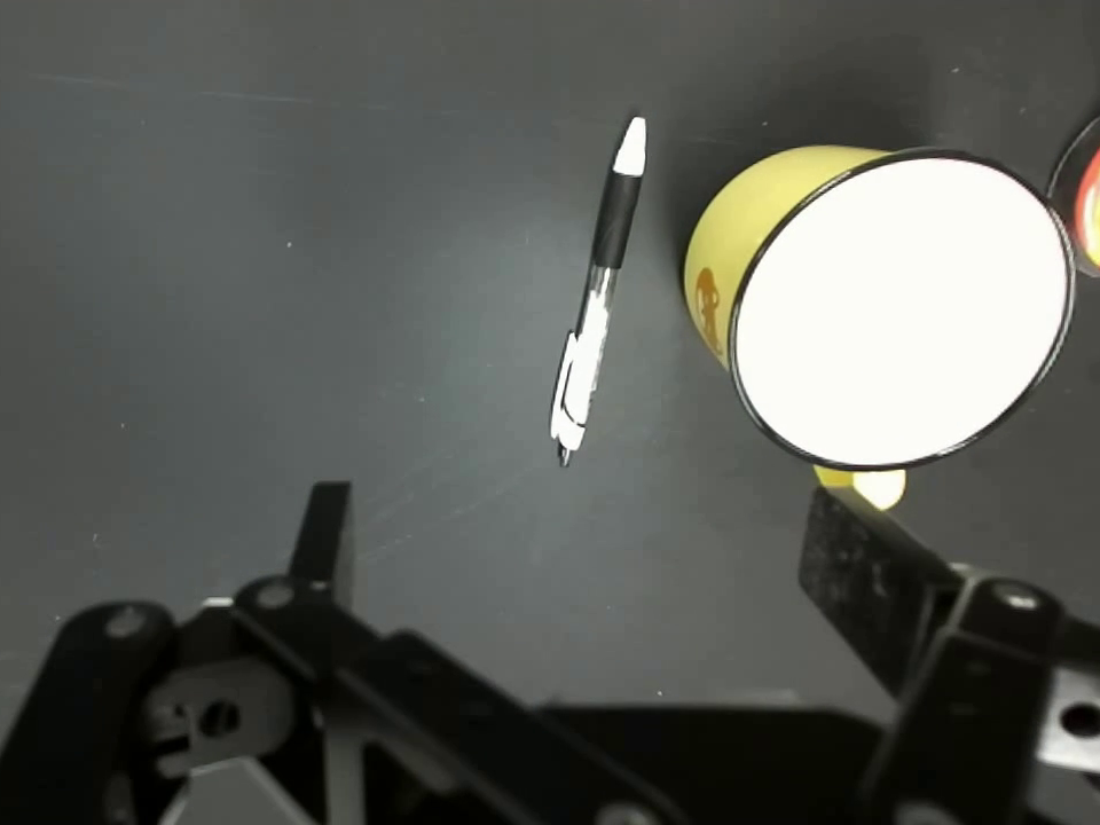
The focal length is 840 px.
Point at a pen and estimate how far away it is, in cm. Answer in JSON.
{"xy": [619, 202], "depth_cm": 31.0}
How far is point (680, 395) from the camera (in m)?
0.346
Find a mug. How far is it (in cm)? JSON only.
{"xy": [878, 270], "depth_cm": 23.6}
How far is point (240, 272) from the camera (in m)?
0.335
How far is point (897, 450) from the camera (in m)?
0.255
